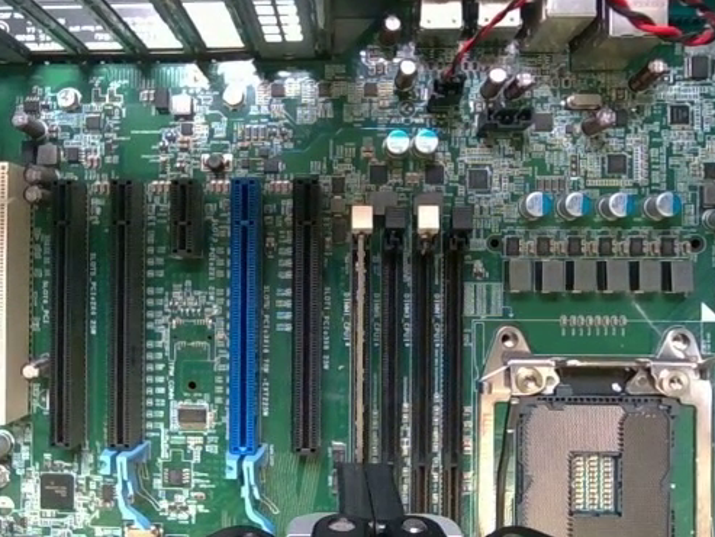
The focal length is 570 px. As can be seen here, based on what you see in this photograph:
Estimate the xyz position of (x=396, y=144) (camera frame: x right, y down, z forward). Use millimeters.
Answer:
(13, -40, 187)

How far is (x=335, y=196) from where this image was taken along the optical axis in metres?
0.195

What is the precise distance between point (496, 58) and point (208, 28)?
0.315 ft

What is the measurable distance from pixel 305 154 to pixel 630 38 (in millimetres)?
104

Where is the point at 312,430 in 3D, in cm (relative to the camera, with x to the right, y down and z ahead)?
(-1.5, 5.4, 18.9)

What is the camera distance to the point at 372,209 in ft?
0.579

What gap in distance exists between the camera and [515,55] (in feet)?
0.644

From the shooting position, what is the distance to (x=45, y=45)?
18.3cm

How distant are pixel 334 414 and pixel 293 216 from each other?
0.068 m

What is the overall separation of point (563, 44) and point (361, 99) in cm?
6.8

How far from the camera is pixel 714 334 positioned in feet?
0.643

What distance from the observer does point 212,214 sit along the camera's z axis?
194mm

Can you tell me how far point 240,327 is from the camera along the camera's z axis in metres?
0.186

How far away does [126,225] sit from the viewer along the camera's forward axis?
18.7cm

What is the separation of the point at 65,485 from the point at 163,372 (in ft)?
0.171

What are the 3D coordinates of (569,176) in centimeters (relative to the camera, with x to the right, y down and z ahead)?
(7.1, -3.1, 19.6)

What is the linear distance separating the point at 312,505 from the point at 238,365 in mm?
55

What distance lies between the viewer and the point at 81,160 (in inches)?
7.60
